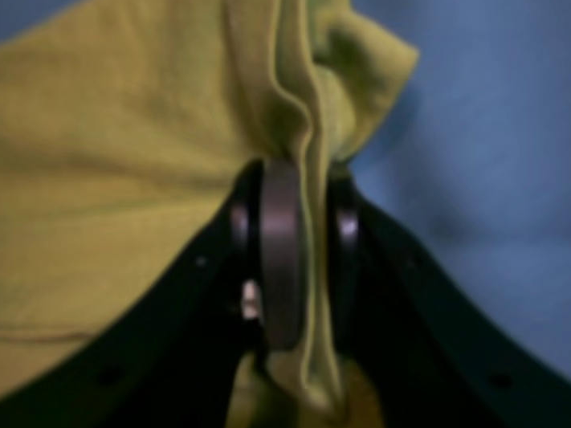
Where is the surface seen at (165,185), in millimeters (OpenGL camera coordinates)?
(-33, 8, -124)

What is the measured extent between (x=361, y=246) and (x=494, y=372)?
0.124 ft

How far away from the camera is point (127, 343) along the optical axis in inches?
2.49

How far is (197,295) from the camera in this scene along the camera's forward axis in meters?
0.071

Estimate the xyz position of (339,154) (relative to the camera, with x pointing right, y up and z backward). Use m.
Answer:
(0.013, 0.014, -0.104)

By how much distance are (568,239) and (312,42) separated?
75 millimetres

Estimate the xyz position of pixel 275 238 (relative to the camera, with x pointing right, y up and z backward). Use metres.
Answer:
(-0.002, -0.005, -0.091)

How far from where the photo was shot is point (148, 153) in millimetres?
123

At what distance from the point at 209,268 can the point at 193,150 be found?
0.170 ft

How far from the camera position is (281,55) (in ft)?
0.350

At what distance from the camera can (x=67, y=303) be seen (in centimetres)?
13.4

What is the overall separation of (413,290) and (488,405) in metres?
0.023

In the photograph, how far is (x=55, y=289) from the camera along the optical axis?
135 mm

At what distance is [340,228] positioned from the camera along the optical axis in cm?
8.9

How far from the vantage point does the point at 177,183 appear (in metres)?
0.123

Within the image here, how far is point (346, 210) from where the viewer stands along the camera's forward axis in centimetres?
9.1
